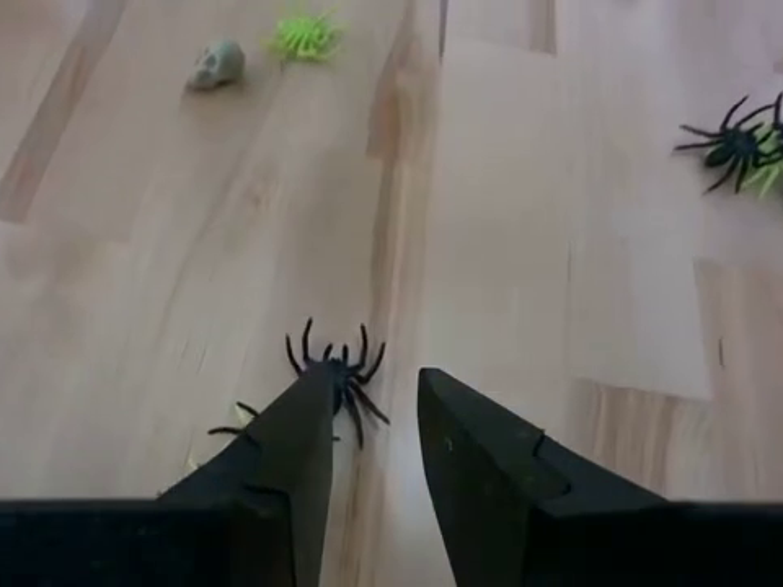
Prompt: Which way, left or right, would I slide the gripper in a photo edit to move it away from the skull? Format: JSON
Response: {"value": "right"}

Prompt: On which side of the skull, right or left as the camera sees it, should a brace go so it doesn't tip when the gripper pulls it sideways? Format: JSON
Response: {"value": "right"}

